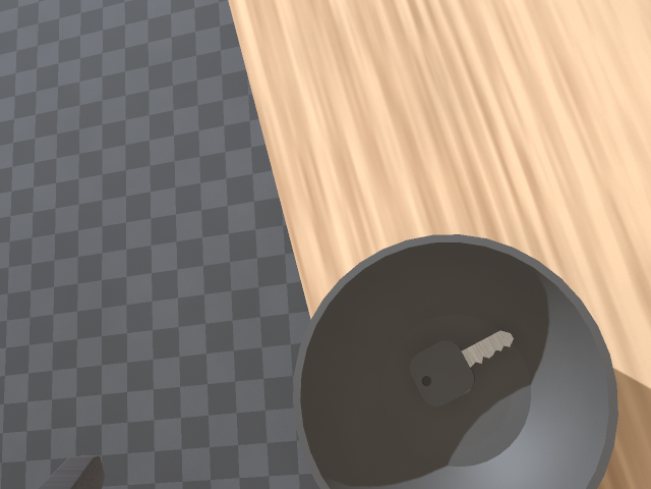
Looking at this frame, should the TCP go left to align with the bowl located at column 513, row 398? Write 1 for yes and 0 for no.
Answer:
0
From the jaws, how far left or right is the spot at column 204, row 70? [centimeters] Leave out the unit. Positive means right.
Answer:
-8.9
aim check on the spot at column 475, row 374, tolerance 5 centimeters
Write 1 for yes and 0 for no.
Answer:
0
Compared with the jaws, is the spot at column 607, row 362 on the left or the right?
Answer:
right
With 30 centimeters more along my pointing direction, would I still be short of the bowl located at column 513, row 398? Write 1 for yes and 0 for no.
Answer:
0
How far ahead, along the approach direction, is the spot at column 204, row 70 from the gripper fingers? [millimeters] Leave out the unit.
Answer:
237
